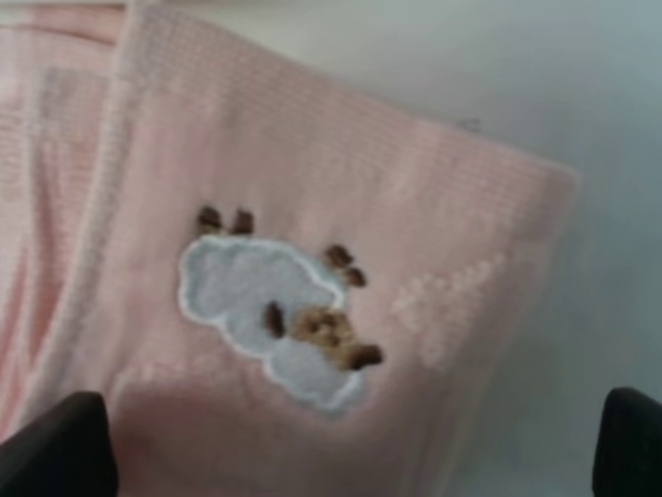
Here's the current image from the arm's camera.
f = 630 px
Q1. camera to point (520, 428) distance pls
A1. Approximately 16.0cm.

Q2. Depth of point (533, 117) from the viewer?
A2. It's about 14.3cm away.

Q3. Point (475, 32) and point (579, 213): distance?
A3. Straight line: 4.8cm.

Q4. What's the camera's distance to point (579, 213)?
A4. That's 14.6cm.

Q5. please estimate depth for point (550, 386)
A5. 15.7cm.

Q6. Compute the norm of the vector from point (533, 117) to point (561, 93).
A6. Somewhere around 0.8cm.

Q7. Where along the depth axis is point (561, 93), counting from the camera?
A7. I'd say 14.1cm.

